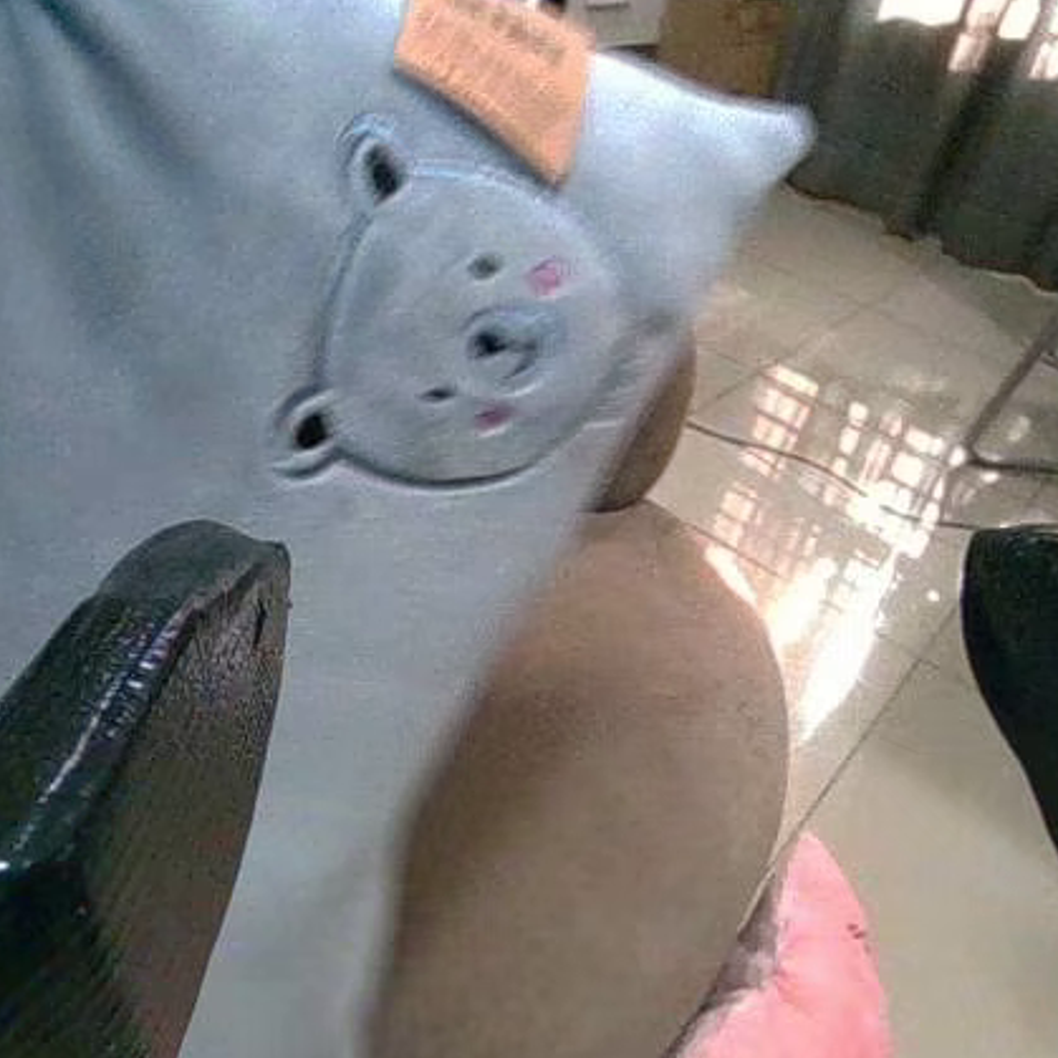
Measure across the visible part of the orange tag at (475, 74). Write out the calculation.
Actual size ≈ 4.8 cm
Opposite edges: (398, 53), (582, 104)
Size in the image = √((582 - 398)² + (104 - 53)²) = 191 px
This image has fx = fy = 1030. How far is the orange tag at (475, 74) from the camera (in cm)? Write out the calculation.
Depth = focal length × actual size / size in the image = 1030 × 4.8 / 191 = 25.9 cm
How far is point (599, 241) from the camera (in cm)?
25.9
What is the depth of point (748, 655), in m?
0.719
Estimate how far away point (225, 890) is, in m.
0.087
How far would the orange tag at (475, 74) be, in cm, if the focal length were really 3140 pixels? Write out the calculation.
Depth = focal length × actual size / size in the image = 3140 × 4.8 / 191 = 78.9 cm
